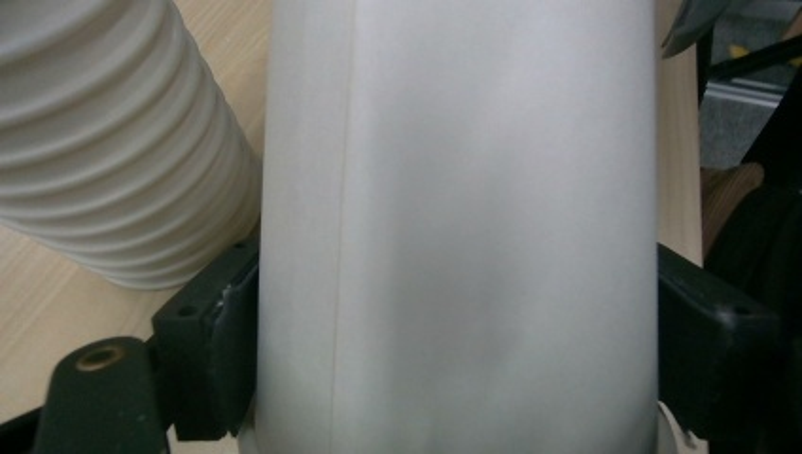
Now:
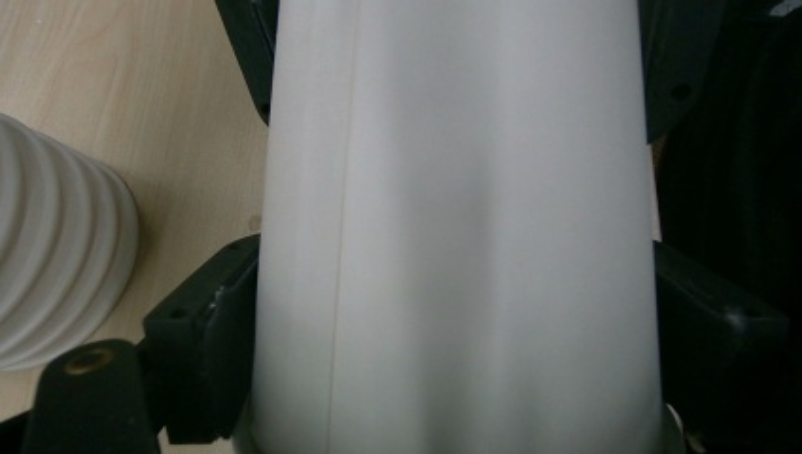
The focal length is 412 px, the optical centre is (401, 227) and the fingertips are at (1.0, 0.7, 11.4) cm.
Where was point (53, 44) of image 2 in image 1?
[234, 56]
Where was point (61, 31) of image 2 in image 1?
[244, 48]
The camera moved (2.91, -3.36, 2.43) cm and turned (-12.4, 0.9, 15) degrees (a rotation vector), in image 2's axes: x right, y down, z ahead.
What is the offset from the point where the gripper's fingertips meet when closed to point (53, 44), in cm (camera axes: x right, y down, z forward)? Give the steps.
In image 1: (234, 56)
Lens distortion: small
Without the rotation = (234, 56) rotated by (12.4, -0.9, -15) degrees = (151, -2)
Shift in x = 151 - 53 = 98 px
Pixels from centre = 151 - 401 = -250 px
Depth = (focal length * move right - pixels from centre * move ahead) / shift = (412 * 2.91 - (-250) * 2.43) / 98 = (1198.92 - (-607.5)) / 98 = 1806.42 / 98 = 18.4 cm
Right of the camera: about -15.7 cm
Down from the camera: about -8.3 cm
Offset = (right, down, depth) - fingertips = (-15.7, -8.3, 18.4) - (1.0, 0.7, 11.4) = (-16.7, -9.0, 7.0) cm
Between the fingers? no
